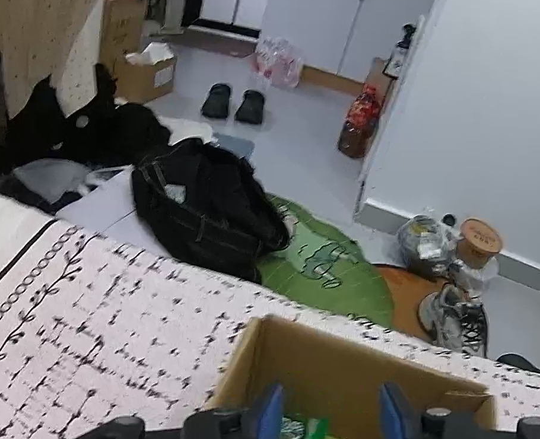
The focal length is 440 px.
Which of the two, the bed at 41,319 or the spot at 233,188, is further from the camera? the spot at 233,188
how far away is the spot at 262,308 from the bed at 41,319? 0.6 feet
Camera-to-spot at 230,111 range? 6.1 feet
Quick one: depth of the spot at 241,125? 5.8 feet
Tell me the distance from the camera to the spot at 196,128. 5.3 feet
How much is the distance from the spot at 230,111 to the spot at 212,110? 0.4 feet
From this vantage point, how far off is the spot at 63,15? 2.6 feet
